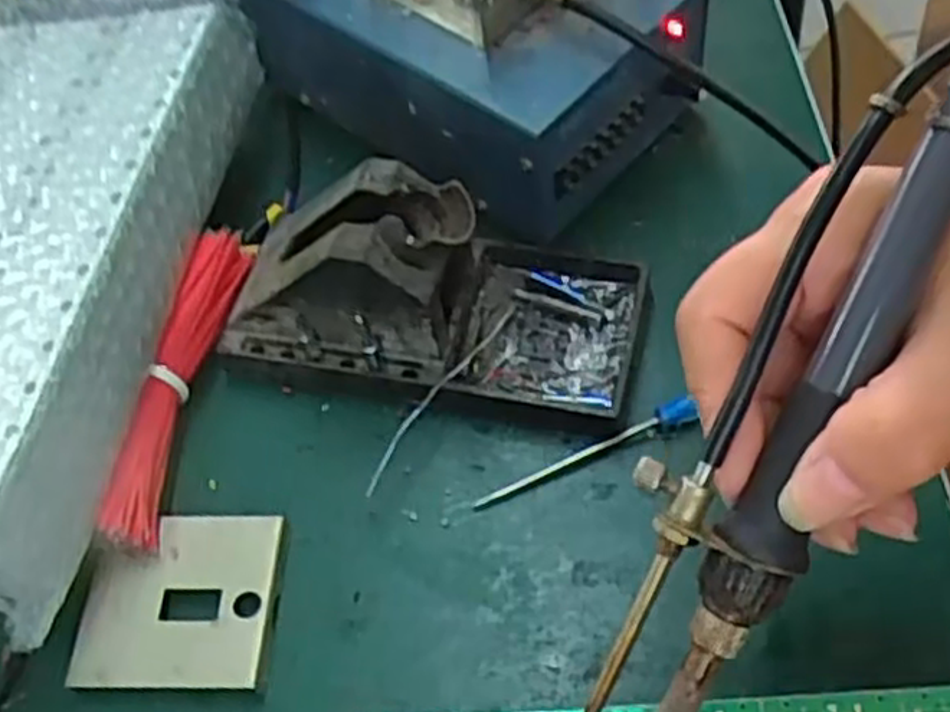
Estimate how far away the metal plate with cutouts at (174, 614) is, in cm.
35.0
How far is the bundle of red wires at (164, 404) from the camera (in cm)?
37.4
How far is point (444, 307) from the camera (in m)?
0.346
